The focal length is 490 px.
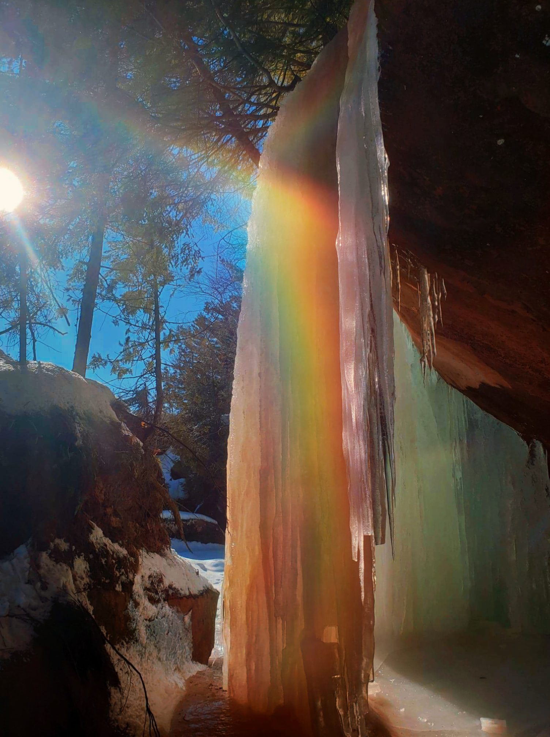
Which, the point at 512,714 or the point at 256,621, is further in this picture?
the point at 512,714

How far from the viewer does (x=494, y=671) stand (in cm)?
404

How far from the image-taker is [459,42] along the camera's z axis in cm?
209

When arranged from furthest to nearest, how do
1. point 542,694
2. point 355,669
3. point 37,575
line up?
point 542,694
point 37,575
point 355,669

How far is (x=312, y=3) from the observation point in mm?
3494

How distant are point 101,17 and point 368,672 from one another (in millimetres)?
4143

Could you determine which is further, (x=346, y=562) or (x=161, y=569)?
(x=161, y=569)

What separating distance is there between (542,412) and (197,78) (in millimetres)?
3777

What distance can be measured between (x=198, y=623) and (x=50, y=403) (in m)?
2.07

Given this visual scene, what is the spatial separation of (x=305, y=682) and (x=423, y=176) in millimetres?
2593

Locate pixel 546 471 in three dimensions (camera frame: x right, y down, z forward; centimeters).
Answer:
(294, 112, 535)

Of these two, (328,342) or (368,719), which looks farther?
(368,719)

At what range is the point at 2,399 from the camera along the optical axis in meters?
3.35

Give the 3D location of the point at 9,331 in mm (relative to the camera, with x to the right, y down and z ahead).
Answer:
(-3680, -514, 6836)

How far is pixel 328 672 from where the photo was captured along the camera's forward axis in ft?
7.39

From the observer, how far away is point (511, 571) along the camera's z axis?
5.38 metres

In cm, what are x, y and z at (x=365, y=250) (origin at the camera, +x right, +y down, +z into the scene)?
(42, -55, 231)

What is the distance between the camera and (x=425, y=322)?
3.15m

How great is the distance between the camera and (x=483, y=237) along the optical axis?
104 inches

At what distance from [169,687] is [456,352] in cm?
326

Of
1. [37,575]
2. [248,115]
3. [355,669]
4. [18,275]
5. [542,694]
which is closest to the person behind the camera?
[355,669]

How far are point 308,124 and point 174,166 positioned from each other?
2.39 metres

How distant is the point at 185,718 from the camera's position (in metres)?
2.84
